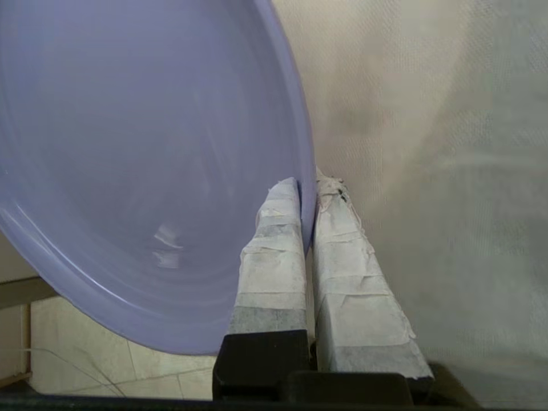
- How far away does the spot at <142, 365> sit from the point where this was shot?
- Looks like 1.01 m.
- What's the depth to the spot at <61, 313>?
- It's about 1.25 m away.
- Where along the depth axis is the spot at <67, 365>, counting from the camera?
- 1.23 m from the camera.
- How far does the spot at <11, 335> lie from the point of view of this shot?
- The spot at <11, 335> sits about 1.33 m away.
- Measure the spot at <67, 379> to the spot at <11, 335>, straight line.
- Looks like 0.30 m.
